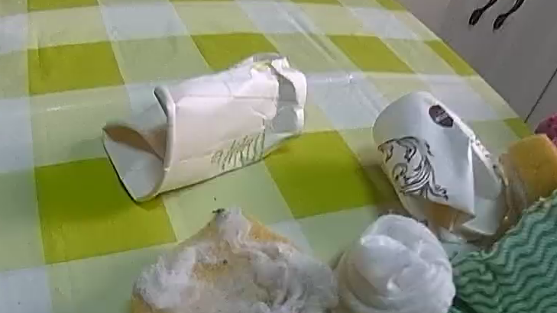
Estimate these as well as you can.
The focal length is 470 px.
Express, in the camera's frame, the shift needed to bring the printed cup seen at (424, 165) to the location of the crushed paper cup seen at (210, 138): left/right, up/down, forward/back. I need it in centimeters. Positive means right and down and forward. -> -9.7, -1.0, -0.2
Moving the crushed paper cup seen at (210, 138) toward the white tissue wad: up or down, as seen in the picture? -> down
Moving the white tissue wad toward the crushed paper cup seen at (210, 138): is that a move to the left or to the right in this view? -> left
